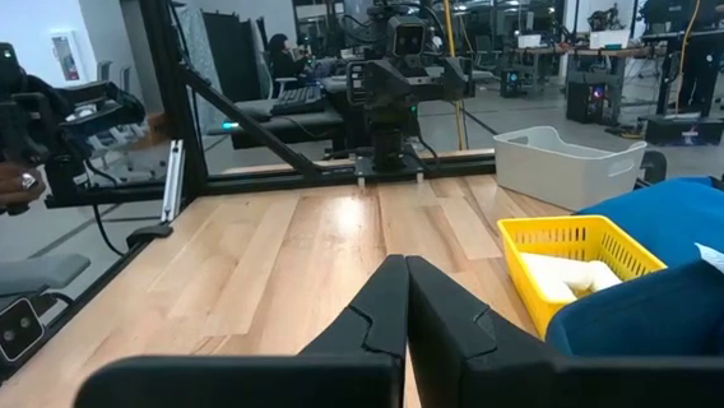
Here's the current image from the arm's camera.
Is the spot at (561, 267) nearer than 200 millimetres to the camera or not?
No

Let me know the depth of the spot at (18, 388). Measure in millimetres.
342 millimetres

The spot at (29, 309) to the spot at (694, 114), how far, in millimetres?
4686 millimetres

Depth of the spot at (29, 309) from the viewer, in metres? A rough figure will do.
0.38 metres

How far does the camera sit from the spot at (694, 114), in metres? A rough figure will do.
3.59 metres

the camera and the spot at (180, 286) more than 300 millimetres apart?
Yes

